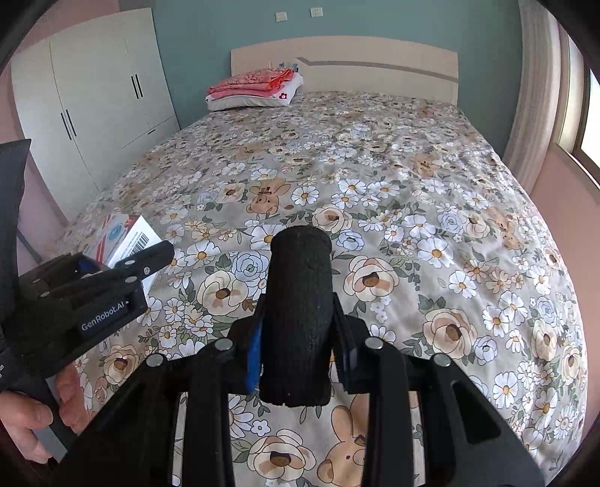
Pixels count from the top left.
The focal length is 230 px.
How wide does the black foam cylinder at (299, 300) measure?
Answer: Approximately 2.8 centimetres.
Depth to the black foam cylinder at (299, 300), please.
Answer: About 9.3 centimetres.
